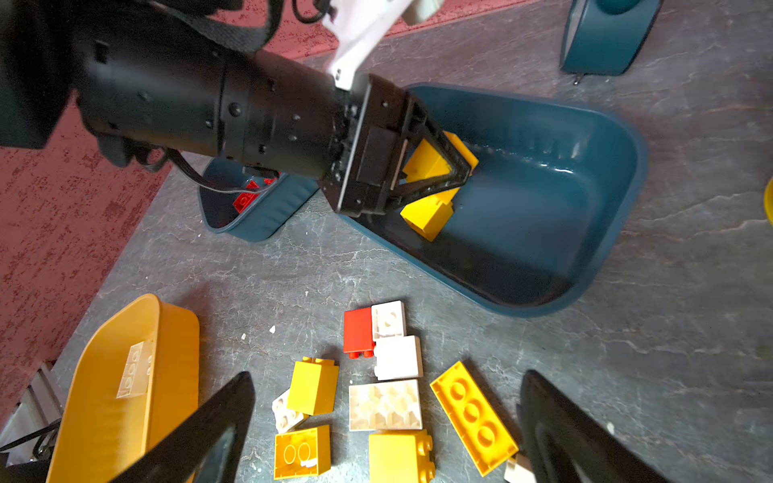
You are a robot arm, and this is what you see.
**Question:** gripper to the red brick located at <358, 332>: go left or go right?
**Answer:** left

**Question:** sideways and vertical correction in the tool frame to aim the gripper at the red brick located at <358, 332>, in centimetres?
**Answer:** 2.0 left, 11.5 down

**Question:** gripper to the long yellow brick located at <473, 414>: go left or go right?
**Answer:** right

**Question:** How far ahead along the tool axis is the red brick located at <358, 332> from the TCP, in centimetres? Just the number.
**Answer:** 13.8

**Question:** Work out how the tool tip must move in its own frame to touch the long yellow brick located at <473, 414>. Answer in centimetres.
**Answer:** 7.2 right, 12.2 down, 6.5 forward

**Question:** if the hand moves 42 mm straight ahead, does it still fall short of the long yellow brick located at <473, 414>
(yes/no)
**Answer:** Yes.

